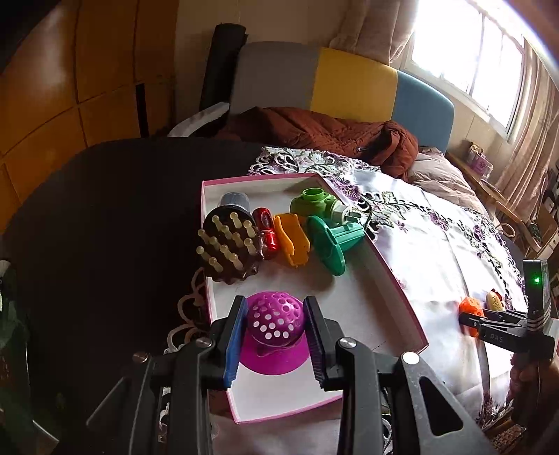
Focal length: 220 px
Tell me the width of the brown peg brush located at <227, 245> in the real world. Probably around 0.058 m.
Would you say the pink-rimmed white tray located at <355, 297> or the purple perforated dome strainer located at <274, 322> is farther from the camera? It would be the pink-rimmed white tray.
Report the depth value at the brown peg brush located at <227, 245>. Depth: 0.181 m.
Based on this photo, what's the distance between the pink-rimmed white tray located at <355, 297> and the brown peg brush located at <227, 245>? My estimate is 0.147 m.
